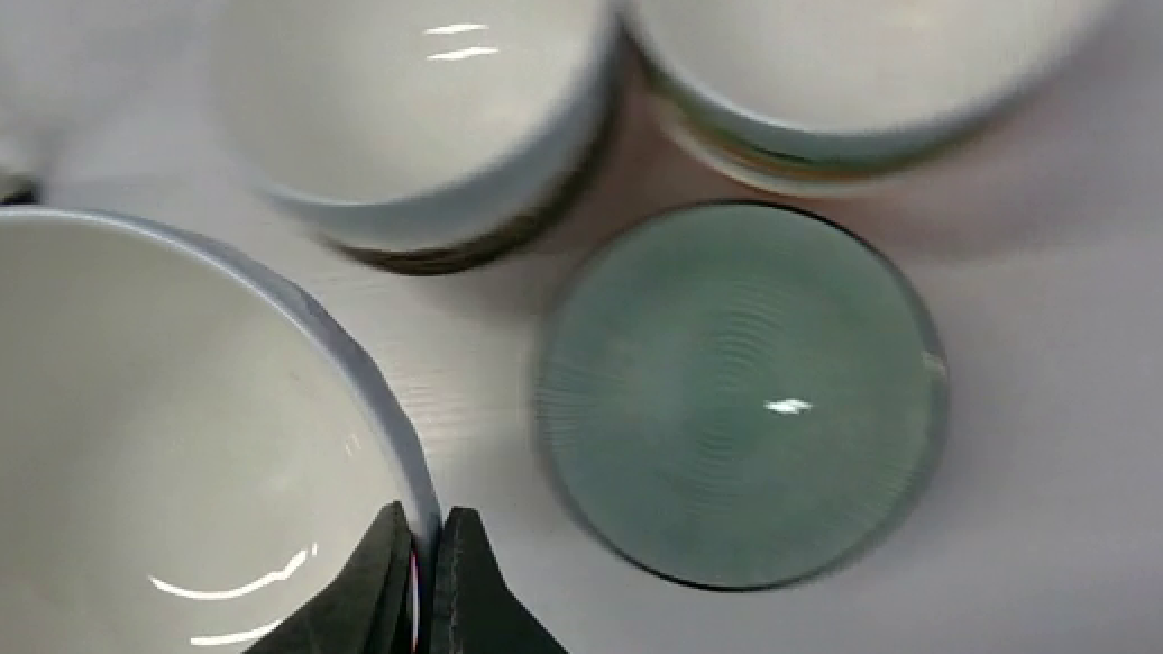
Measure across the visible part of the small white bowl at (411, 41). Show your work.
True size ≈ 11.3 cm
Edge pixels: (209, 77), (614, 77)
Size in the image = 614 − 209 = 405 px
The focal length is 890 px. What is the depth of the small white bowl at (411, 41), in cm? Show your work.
Distance = focal length × true size / size in the image = 890 × 11.3 / 405 = 24.8 cm
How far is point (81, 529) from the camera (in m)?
0.175
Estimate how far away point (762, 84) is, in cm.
24.1
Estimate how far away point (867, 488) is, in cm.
24.4
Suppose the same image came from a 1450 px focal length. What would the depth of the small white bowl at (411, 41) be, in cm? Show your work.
Distance = focal length × true size / size in the image = 1450 × 11.3 / 405 = 40.5 cm
